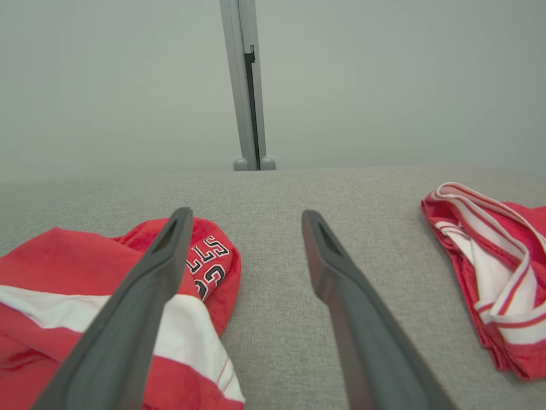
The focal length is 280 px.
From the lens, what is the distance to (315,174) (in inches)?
16.18

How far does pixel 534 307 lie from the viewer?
0.642 feet

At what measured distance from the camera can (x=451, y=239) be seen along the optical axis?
0.255m

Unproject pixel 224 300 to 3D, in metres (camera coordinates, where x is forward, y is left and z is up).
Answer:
(0.209, 0.037, -0.072)

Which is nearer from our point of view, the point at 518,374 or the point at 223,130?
the point at 518,374

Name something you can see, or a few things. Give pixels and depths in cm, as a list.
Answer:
- metal post [242, 85]: 62.1 cm
- grey felt-covered table [257, 190]: 37.5 cm

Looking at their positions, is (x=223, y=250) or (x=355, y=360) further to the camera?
(x=223, y=250)

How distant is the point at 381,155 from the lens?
2.256ft

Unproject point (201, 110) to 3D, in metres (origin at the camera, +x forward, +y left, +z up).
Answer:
(0.654, 0.171, 0.228)

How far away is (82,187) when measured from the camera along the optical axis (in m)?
0.426

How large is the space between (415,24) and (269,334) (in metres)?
0.604

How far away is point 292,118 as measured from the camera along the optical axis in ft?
2.147

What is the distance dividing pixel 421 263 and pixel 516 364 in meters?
0.096

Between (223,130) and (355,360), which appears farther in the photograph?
(223,130)

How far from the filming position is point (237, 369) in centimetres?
18.9

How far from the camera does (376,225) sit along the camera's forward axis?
0.301 metres

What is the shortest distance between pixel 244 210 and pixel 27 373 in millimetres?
237

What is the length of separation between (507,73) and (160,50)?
0.712 meters
